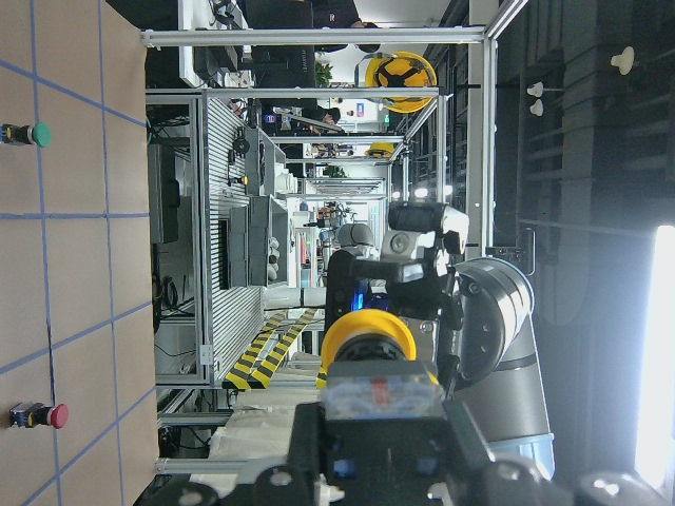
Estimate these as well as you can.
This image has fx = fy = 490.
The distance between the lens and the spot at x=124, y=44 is 1159 millimetres.
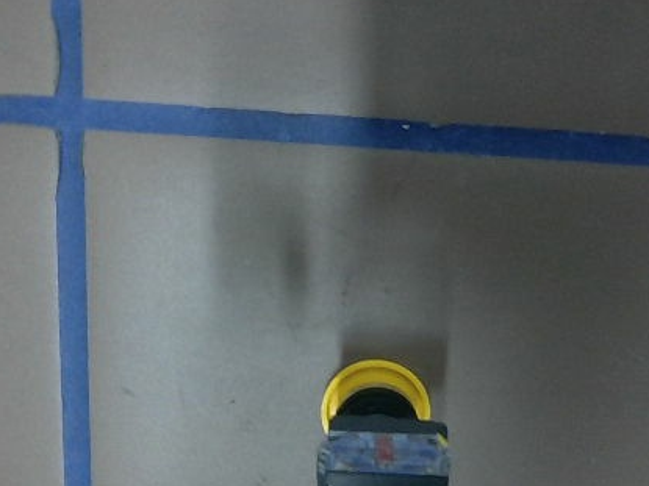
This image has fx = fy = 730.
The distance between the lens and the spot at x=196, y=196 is 253 millimetres.
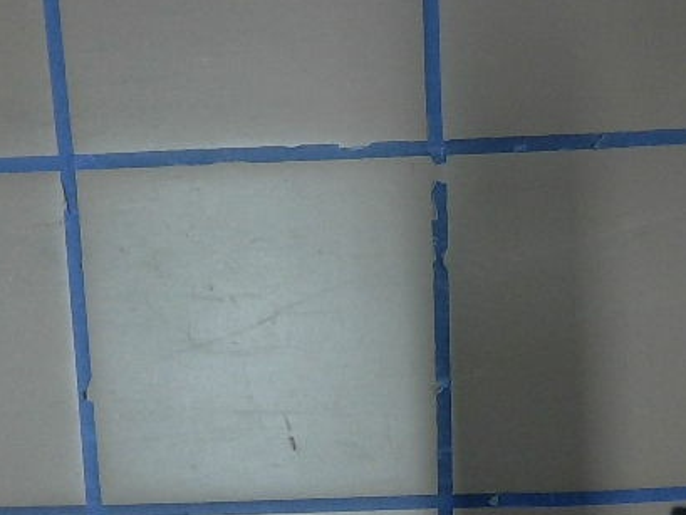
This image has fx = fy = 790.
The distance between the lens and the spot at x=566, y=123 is 487 millimetres.
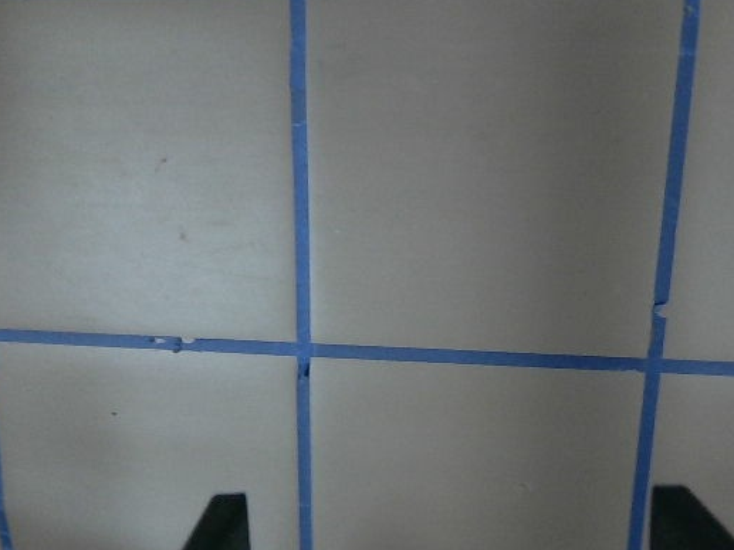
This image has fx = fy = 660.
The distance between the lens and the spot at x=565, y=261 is 427 millimetres.
